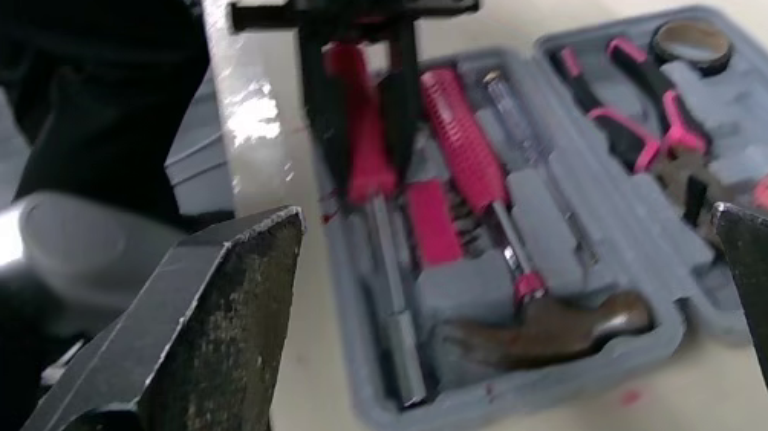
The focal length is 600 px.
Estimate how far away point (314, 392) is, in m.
0.225
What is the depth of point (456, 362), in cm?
21.9
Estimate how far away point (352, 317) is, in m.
0.233
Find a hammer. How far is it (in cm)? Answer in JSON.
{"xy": [467, 165], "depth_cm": 27.6}
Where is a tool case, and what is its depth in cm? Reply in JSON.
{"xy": [566, 390], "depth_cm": 20.0}
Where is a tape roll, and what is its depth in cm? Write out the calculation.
Location: (689, 48)
Endpoints: (653, 32), (732, 56)
Size in pixels = sqrt((732 - 653)**2 + (56 - 32)**2) = 83 px
Actual size ~ 4.4 cm
Depth = focal length * actual size / size in pixels = 600 * 4.4 / 83 = 31.8 cm
